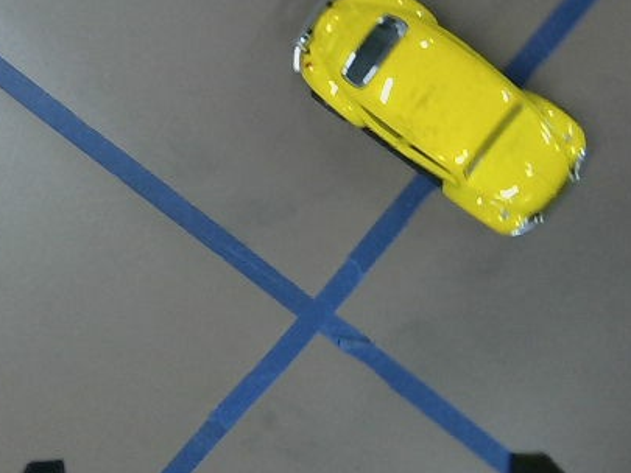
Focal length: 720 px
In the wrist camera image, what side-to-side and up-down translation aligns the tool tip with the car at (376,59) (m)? Right 0.038 meters, up 0.099 meters
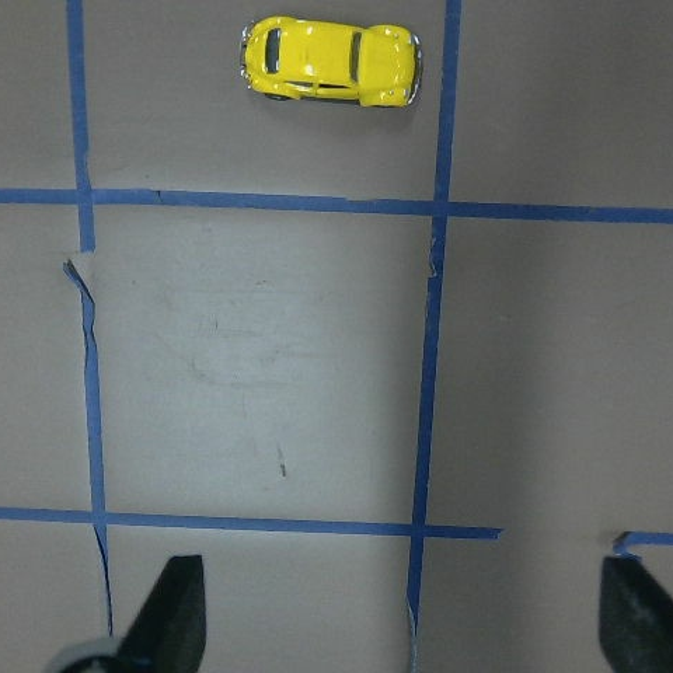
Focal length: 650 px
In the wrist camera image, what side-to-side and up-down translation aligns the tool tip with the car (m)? Left 0.046 meters, up 0.198 meters
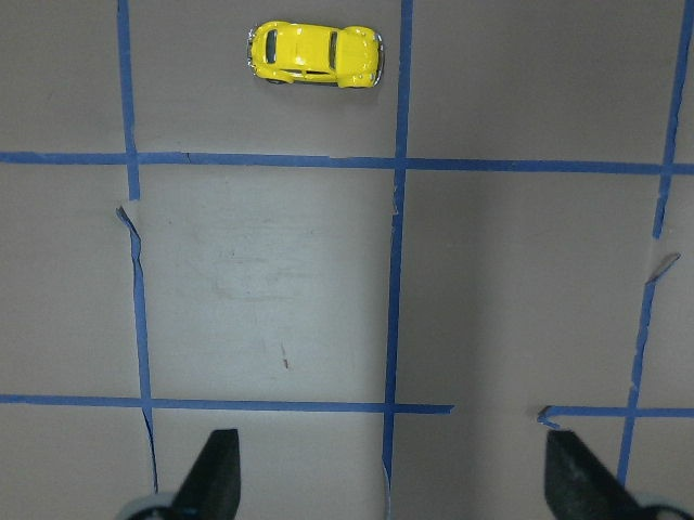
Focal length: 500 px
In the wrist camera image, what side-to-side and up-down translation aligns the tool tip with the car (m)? Left 0.065 meters, up 0.197 meters
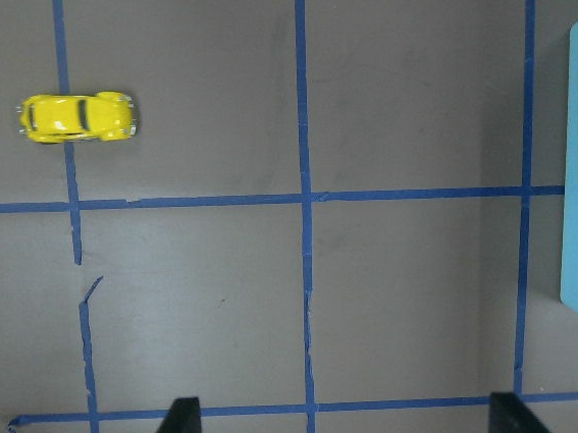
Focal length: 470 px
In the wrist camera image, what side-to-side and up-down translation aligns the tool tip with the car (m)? Left 0.264 meters, up 0.136 meters
